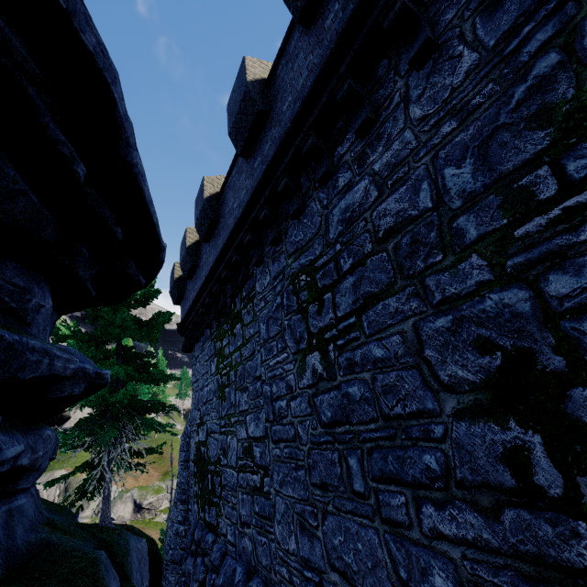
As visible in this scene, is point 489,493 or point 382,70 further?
point 382,70

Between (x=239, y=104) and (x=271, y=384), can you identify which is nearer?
(x=271, y=384)

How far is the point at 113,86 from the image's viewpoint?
3168 mm

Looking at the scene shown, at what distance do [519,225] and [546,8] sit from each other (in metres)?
1.82

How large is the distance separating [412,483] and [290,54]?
740 cm

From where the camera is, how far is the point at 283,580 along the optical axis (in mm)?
5062

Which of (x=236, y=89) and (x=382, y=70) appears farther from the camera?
(x=236, y=89)

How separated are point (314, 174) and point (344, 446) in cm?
461

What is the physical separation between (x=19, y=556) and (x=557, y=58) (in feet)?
21.9

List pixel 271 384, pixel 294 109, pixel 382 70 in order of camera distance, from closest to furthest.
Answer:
pixel 382 70 → pixel 294 109 → pixel 271 384

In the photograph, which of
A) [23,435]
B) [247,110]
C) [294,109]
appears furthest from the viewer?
[247,110]

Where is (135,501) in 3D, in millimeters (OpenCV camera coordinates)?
(-18160, 23844, 33688)

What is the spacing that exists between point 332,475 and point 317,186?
4.72 meters

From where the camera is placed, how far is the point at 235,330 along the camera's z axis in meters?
8.62

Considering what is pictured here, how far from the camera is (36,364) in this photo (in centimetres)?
265

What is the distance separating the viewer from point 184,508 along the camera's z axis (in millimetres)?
11602

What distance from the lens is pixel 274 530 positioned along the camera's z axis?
5.50 m

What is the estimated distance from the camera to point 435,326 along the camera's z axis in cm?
306

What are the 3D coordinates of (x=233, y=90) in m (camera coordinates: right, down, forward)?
(-1.53, -5.16, 7.46)

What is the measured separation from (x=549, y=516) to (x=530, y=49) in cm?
374

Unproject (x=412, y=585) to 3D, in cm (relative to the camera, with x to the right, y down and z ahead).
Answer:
(121, 298, 299)

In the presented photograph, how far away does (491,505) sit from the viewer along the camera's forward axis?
8.04 feet

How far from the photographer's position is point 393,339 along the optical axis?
352cm
